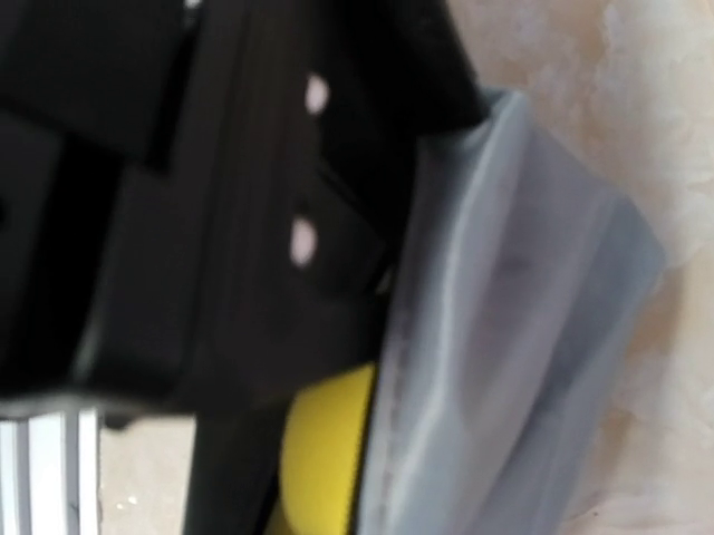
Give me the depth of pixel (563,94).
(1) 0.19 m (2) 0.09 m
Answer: 1
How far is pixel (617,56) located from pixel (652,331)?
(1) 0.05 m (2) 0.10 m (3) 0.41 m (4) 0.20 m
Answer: 2
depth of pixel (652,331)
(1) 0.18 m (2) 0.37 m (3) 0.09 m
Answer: 1
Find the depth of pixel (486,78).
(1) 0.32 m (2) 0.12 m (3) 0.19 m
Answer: 3
